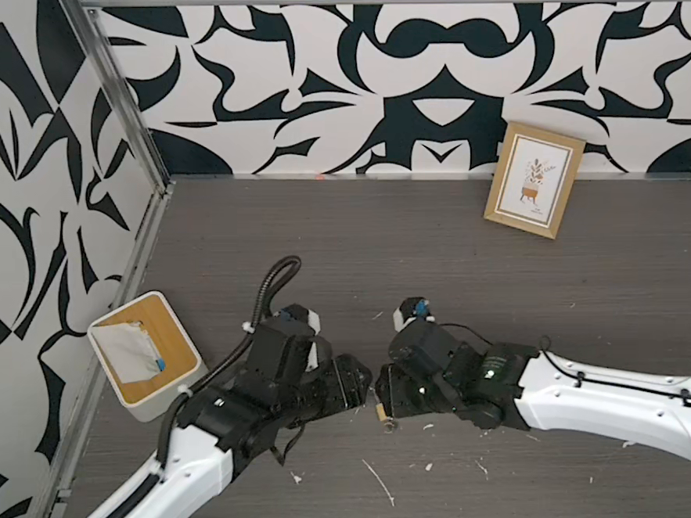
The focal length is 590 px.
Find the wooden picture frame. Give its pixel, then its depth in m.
(531, 171), 1.118 m
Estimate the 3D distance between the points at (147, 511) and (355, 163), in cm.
87.0
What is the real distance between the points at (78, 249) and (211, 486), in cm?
63.1
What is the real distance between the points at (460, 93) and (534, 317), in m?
0.448
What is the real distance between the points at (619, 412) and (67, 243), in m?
0.876
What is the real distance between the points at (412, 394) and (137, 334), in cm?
49.1
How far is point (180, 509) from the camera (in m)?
0.514
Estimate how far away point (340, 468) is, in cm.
86.9
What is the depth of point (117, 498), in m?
0.483
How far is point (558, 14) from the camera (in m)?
1.011
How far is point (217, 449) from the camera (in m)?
0.542
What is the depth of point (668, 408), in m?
0.493
